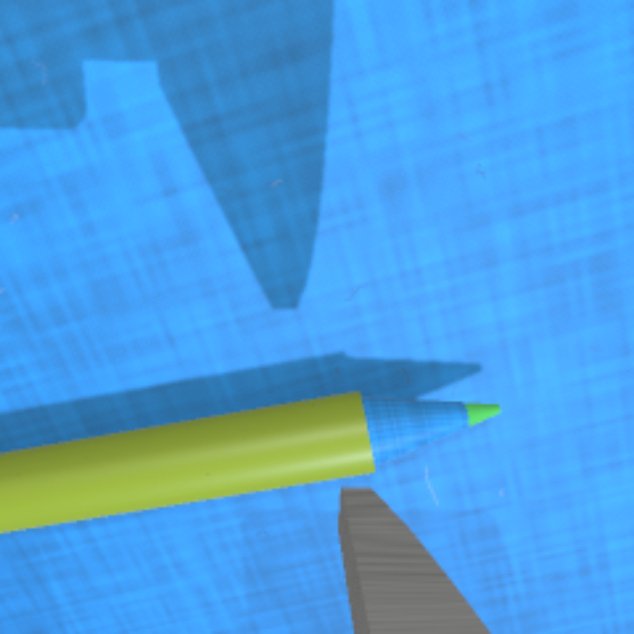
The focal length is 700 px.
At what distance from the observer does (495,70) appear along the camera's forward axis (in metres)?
0.137

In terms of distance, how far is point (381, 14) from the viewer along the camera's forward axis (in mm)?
131

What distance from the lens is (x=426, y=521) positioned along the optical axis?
0.190 m

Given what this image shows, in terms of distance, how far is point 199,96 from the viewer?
13.5 cm

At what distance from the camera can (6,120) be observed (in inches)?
5.28

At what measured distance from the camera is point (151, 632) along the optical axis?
0.668ft

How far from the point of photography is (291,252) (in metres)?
0.152
